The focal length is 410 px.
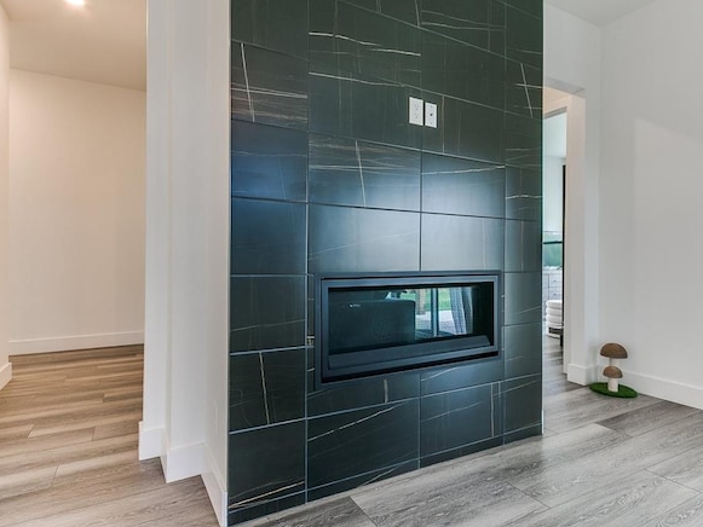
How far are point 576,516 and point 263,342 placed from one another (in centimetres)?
139

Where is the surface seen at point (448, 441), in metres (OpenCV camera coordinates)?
(0.48, 0.89, 2.07)

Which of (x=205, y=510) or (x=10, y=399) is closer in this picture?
(x=205, y=510)

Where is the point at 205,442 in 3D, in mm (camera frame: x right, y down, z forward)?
(-680, 834, 1945)

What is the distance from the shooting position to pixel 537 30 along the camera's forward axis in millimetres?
2416

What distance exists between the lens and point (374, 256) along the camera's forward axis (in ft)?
6.13

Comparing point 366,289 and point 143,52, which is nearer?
point 366,289

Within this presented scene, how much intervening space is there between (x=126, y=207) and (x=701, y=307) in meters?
5.33

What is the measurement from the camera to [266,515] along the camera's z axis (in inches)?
64.4

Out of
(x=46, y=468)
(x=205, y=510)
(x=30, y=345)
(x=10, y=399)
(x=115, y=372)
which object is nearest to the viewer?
(x=205, y=510)

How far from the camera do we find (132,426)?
2.48 meters

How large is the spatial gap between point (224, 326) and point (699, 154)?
10.6ft

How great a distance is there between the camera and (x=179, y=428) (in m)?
1.94

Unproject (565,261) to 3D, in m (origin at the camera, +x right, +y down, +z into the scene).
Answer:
(1.81, -0.02, 3.46)

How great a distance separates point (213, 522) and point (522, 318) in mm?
1799

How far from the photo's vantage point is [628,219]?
3144 mm

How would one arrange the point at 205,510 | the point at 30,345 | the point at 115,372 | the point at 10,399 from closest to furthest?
the point at 205,510
the point at 10,399
the point at 115,372
the point at 30,345

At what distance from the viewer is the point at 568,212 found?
11.2 ft

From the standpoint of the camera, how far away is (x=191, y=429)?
1.96m

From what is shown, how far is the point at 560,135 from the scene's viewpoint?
19.3 ft

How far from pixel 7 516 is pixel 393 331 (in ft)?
5.61

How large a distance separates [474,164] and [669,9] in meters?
2.23

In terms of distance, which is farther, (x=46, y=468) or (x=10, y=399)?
(x=10, y=399)
